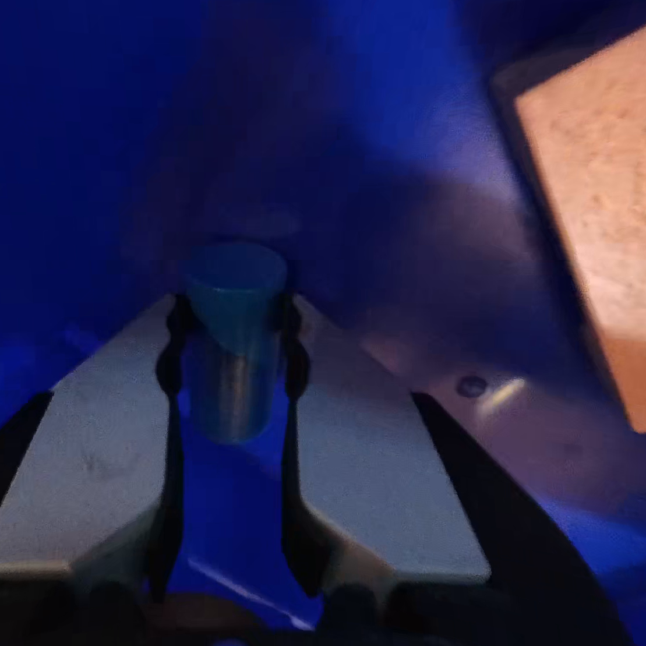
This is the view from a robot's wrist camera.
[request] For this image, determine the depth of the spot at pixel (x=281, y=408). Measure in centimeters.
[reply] roughly 18.2 centimeters
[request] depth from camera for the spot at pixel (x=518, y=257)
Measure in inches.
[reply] roughly 5.7 inches
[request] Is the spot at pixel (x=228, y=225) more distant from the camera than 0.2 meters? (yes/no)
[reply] no
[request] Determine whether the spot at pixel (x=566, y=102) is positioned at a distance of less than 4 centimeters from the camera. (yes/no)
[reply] no
